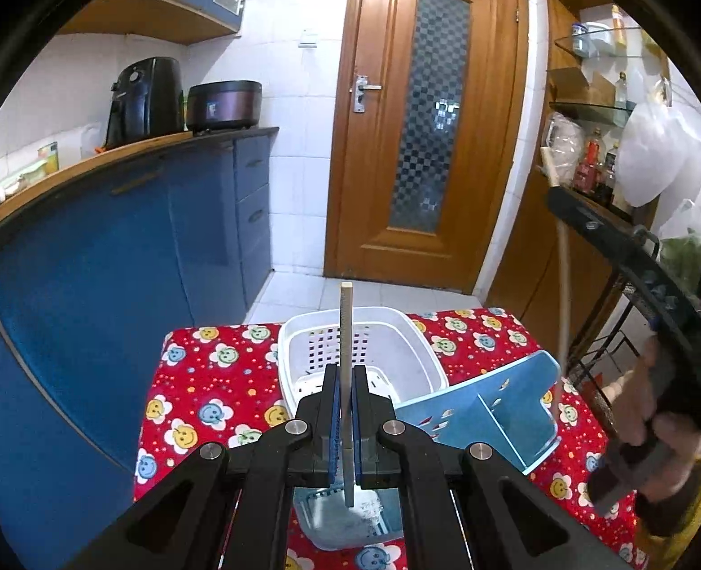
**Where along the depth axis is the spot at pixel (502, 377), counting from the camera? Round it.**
Approx. 6in

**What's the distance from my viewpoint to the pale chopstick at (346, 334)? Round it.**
Approx. 4in

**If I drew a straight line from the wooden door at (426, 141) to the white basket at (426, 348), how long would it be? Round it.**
Approx. 46in

